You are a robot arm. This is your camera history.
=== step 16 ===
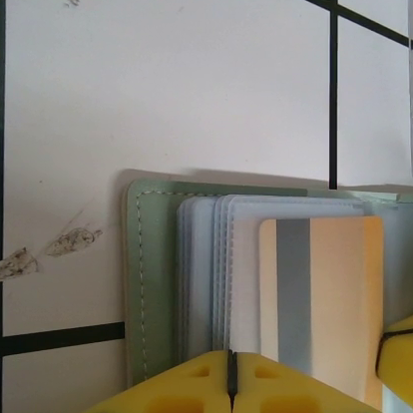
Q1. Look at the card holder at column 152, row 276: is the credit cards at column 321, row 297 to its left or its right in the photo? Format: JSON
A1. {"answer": "right"}

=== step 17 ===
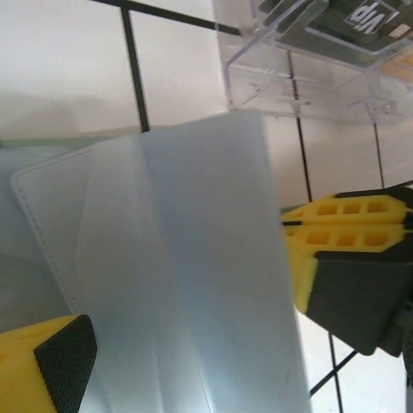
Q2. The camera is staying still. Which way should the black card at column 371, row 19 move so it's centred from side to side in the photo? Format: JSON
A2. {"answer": "left"}

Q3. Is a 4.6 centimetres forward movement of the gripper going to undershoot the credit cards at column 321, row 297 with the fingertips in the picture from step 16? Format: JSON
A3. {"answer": false}

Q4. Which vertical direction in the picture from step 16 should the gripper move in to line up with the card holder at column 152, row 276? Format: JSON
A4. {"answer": "up"}

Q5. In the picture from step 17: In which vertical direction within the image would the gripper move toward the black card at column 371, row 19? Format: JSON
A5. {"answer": "up"}

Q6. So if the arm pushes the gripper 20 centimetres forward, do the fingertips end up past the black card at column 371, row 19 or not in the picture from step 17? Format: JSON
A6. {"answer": true}

